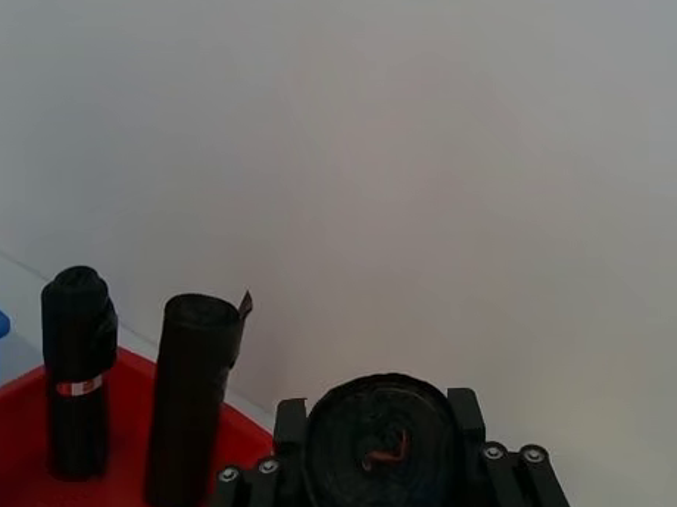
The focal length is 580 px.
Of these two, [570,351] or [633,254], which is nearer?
[633,254]

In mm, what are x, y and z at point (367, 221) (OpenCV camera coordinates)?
(21, -24, 420)

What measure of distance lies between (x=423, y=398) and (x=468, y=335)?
270mm

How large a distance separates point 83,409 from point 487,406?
27.9 cm

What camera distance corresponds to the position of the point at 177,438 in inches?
15.15

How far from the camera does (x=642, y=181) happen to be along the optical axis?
0.32 metres

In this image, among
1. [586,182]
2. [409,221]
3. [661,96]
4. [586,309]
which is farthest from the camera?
[409,221]

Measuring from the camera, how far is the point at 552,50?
12.70 inches

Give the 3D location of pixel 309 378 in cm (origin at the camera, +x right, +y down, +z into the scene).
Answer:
(-2.4, 10.6, 49.7)

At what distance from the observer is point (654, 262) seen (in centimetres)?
33.3

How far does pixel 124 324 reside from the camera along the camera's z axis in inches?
23.43

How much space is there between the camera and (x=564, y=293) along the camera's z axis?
366 millimetres

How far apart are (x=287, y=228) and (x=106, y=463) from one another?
21.9 centimetres

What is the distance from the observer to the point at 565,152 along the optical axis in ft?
1.11

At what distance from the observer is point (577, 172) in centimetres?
33.8

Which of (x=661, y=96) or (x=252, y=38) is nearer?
(x=661, y=96)

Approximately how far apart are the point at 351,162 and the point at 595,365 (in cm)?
21.3

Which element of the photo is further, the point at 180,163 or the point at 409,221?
the point at 180,163

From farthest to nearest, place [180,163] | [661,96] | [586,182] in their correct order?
[180,163], [586,182], [661,96]

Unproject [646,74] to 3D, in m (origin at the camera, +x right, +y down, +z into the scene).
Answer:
(0.168, -0.098, 0.303)

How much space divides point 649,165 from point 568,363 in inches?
5.51

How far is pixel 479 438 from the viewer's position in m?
0.14

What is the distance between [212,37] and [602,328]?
34.3 cm
